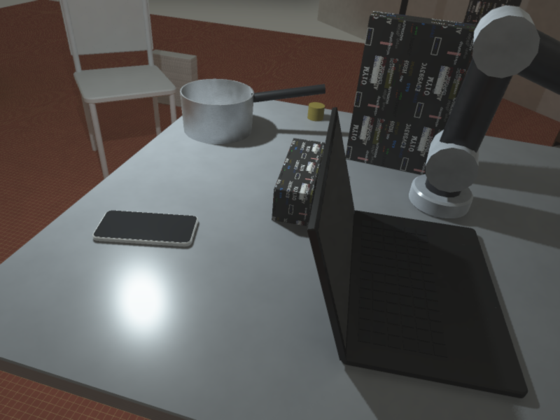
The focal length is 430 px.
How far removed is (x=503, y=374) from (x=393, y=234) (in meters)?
0.273

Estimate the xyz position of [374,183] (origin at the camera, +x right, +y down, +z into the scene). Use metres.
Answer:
(0.195, -0.056, 0.882)

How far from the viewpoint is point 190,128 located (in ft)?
3.203

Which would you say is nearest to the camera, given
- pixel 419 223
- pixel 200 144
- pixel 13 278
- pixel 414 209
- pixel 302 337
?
pixel 302 337

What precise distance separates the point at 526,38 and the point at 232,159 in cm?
57.1

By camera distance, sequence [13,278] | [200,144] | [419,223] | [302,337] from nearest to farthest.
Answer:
[302,337], [13,278], [419,223], [200,144]

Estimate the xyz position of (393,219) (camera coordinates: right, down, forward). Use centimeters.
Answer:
(20.2, 1.7, 76.0)

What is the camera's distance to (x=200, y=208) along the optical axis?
76.8 centimetres

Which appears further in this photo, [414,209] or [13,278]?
[414,209]

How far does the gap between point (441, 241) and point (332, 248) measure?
0.997ft

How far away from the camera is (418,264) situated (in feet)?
2.186

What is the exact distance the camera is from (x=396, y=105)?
2.817 feet

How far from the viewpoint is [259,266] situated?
65.6 centimetres

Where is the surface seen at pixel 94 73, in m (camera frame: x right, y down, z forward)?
(-0.973, -0.713, 2.225)

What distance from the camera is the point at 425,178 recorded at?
841 millimetres

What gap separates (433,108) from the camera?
839 millimetres

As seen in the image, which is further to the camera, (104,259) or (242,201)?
(242,201)

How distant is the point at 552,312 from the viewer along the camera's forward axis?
2.027 ft

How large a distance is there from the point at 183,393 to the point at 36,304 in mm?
247

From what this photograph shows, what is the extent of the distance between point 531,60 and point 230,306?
556 mm

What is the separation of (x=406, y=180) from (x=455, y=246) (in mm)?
229

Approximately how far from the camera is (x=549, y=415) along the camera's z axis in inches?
19.16
